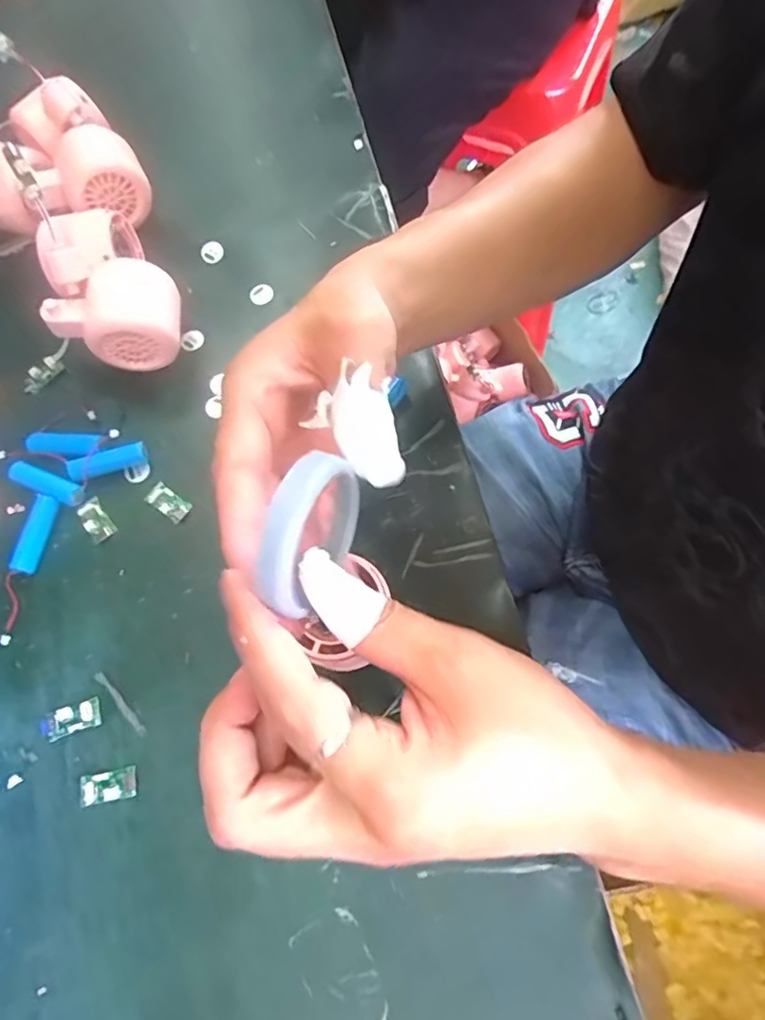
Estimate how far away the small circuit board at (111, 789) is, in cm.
31.5
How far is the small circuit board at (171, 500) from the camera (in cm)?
37.1
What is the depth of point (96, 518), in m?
0.37
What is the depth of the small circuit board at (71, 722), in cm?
32.8
